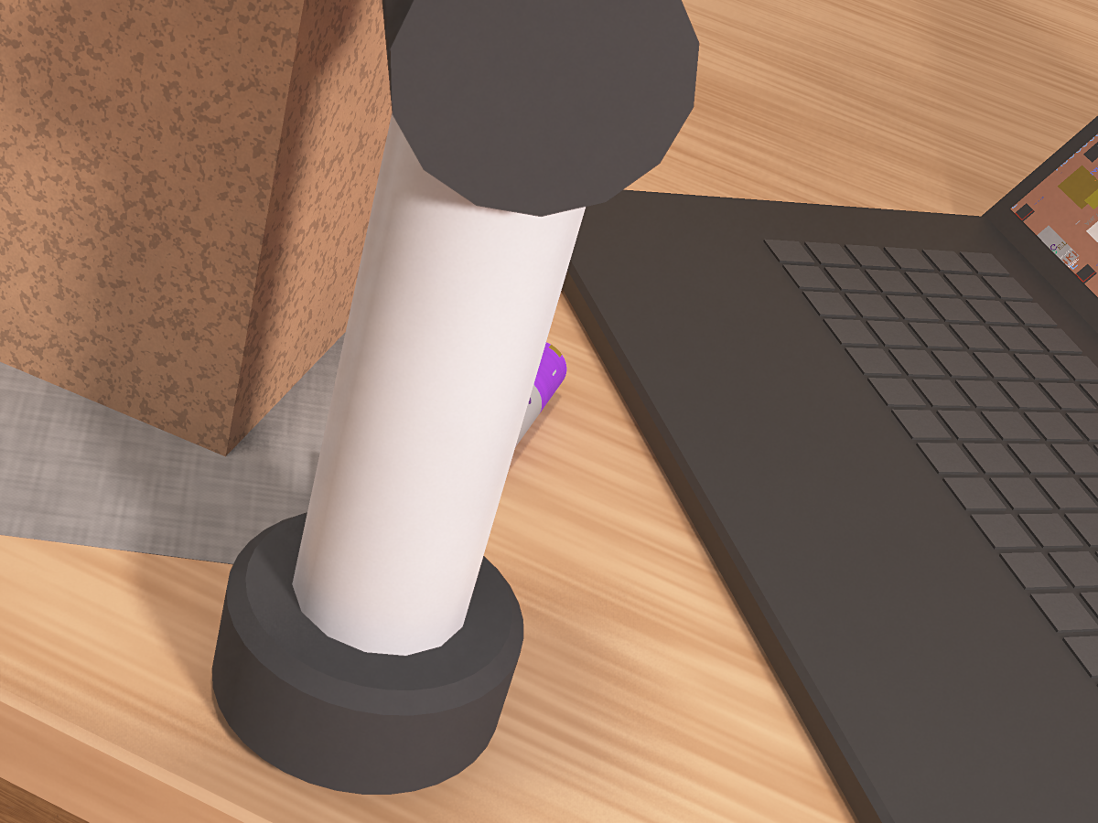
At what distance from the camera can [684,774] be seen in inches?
16.96

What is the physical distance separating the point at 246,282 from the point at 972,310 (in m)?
0.326

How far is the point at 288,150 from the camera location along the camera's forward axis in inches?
17.37

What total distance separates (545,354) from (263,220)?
5.10 inches

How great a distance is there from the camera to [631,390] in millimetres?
560

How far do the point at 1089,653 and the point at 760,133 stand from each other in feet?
1.188

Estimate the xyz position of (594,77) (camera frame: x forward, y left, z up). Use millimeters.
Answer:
(299, -8, 60)

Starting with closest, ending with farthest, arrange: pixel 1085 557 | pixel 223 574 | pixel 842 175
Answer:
pixel 223 574 → pixel 1085 557 → pixel 842 175

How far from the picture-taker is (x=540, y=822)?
40.5 cm

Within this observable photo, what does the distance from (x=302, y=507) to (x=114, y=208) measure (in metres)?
0.099

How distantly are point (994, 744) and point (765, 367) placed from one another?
178mm

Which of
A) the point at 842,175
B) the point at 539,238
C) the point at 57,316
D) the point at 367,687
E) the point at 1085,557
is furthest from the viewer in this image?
the point at 842,175

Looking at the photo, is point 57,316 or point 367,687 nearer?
point 367,687

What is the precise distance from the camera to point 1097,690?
48.2 centimetres

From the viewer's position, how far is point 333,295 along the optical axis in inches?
20.91

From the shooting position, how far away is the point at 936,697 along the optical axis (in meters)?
0.462

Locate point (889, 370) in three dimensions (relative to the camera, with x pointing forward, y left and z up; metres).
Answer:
(0.604, -0.124, 0.015)

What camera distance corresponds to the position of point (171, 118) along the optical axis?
440mm

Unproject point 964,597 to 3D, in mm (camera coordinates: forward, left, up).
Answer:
(504, -126, -56)

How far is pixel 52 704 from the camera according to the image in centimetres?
39.8

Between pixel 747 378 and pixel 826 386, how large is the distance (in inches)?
1.20

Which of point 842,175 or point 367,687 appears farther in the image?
point 842,175
